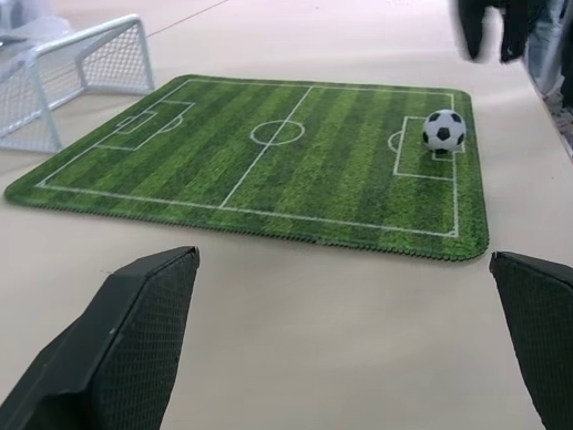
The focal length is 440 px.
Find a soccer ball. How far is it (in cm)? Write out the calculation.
Position in the image: (443, 128)
Opposite edges: (423, 130), (466, 130)
Apparent size = 466 − 423 = 43 px
True size ≈ 2.1 cm
Distance from the camera = focal length × true size / apparent size = 440 × 2.1 / 43 = 21.5 cm
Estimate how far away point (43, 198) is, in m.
0.213
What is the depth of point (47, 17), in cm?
46.6
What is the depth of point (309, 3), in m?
0.621
